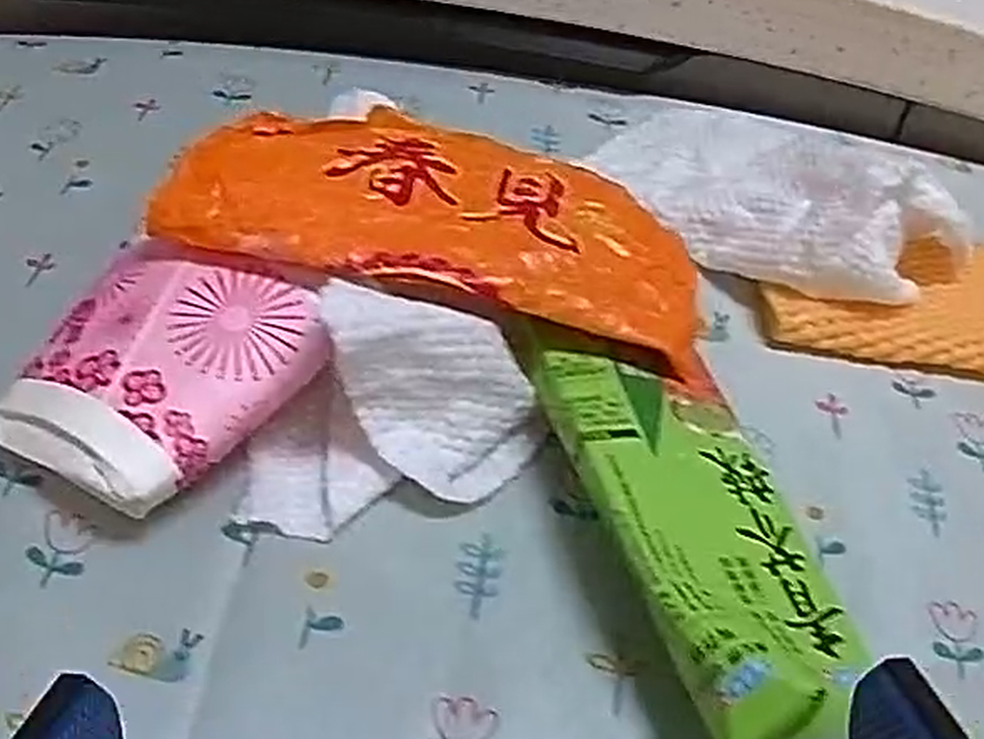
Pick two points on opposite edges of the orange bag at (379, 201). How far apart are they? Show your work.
True size ≈ 14.3 cm
Opposite edges: (184, 151), (697, 284)
Size in pixels = √((697 − 184)² + (284 − 151)²) = 530 px
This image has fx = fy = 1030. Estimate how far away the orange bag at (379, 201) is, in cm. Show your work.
Depth = focal length × true size ÷ size in pixels = 1030 × 14.3 ÷ 530 = 27.8 cm
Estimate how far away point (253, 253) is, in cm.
25.0
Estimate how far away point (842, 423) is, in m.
0.30
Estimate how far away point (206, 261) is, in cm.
25.8
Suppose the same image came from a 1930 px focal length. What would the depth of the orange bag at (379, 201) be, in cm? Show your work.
Depth = focal length × true size ÷ size in pixels = 1930 × 14.3 ÷ 530 = 52.1 cm
